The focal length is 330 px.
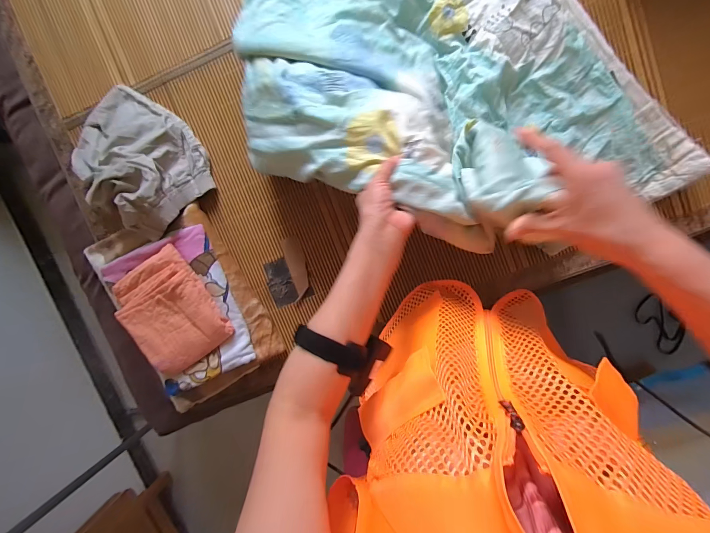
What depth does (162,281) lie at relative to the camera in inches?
27.55

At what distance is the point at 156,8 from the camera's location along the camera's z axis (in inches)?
28.73

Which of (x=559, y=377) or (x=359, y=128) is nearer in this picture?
(x=559, y=377)

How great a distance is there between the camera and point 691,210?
694 millimetres

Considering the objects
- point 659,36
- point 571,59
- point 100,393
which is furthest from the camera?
point 100,393

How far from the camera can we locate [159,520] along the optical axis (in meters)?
1.27

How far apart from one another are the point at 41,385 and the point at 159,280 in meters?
0.71

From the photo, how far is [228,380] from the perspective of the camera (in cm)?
76.6

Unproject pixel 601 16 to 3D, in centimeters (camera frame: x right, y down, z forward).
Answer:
(48.5, -49.2, 65.7)

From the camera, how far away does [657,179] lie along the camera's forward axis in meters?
0.67

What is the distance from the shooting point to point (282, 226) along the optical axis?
77.1cm

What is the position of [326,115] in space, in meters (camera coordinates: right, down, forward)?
(-0.038, -0.206, 0.456)

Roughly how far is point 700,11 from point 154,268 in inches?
47.86

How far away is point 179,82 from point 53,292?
1.12m

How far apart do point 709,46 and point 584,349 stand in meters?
0.84

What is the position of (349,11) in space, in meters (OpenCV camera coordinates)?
(-0.010, -0.453, 0.594)

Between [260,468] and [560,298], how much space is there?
1128 mm

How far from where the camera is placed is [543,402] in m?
0.29

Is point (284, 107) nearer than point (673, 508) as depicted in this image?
No

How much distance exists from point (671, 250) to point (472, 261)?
1.680 feet

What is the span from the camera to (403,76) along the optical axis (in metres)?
0.49

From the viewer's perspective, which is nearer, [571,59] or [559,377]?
[559,377]

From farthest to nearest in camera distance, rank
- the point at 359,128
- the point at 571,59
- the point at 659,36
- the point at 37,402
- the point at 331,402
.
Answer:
the point at 37,402, the point at 659,36, the point at 571,59, the point at 359,128, the point at 331,402
